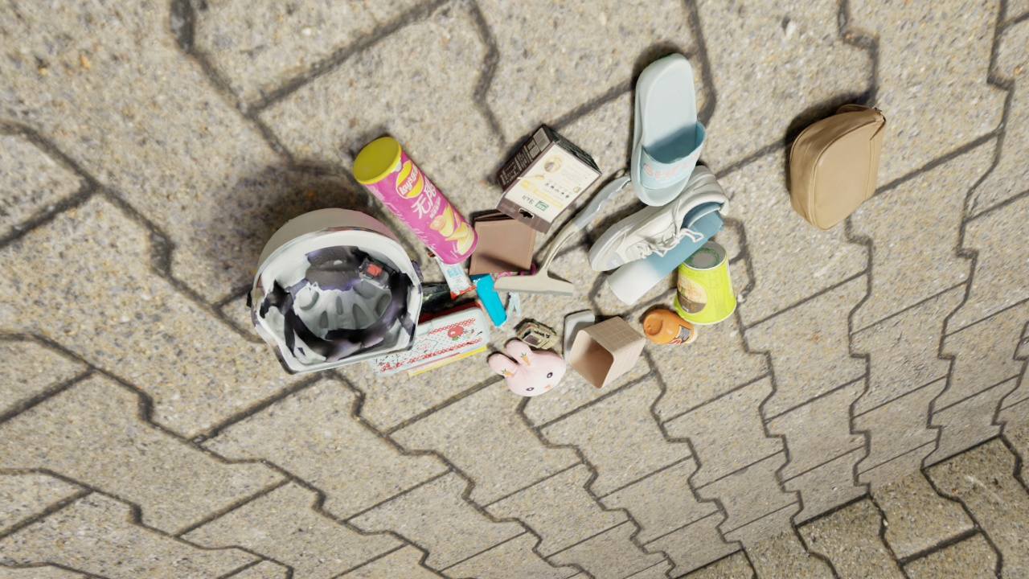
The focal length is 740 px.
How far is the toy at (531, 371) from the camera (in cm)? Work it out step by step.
Edges: (507, 340), (551, 388)
Real size across the line of sight ≈ 12.4 cm
Apparent size = sqrt((551 - 507)^2 + (388 - 340)^2) = 65 px
Distance = focal length * real size / apparent size = 740 * 12.4 / 65 = 141.2 cm
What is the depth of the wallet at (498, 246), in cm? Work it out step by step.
Edges: (470, 257), (533, 257)
Real size across the line of sight ≈ 9.7 cm
Apparent size = 533 - 470 = 63 px
Distance = focal length * real size / apparent size = 740 * 9.7 / 63 = 113.9 cm
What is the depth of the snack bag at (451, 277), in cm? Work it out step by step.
Edges: (428, 250), (454, 298)
Real size across the line of sight ≈ 8.5 cm
Apparent size = sqrt((454 - 428)^2 + (298 - 250)^2) = 55 px
Distance = focal length * real size / apparent size = 740 * 8.5 / 55 = 114.4 cm
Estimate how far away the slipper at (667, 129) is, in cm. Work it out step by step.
Edges: (673, 53), (665, 204)
Real size across the line of sight ≈ 21.4 cm
Apparent size = sqrt((673 - 665)^2 + (204 - 53)^2) = 151 px
Distance = focal length * real size / apparent size = 740 * 21.4 / 151 = 104.9 cm
